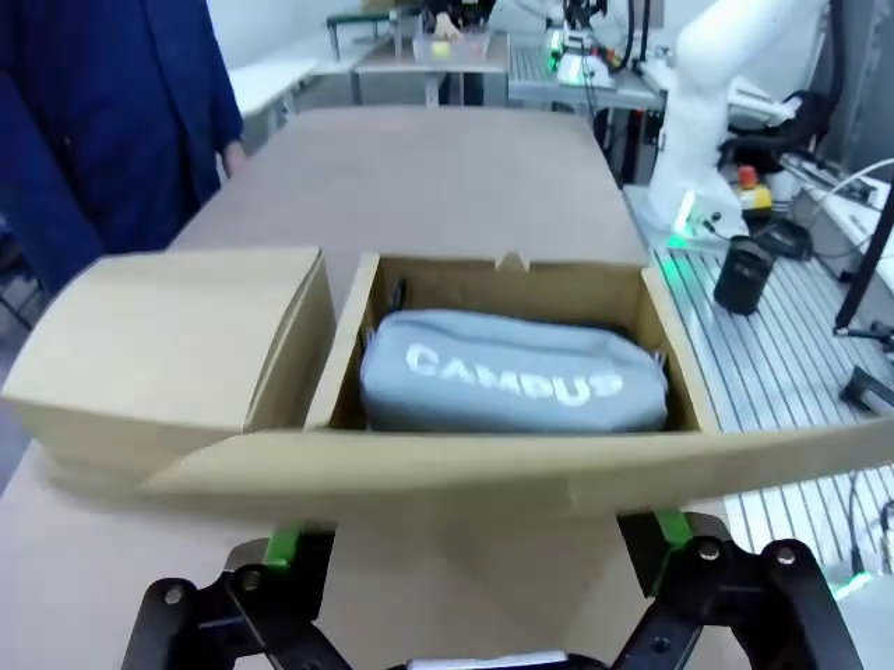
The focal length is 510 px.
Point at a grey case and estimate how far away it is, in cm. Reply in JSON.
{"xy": [509, 376], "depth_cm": 33.0}
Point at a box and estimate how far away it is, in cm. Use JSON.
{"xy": [658, 328], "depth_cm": 35.5}
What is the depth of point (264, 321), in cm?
32.9
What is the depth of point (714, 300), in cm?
72.3
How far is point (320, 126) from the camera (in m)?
0.89
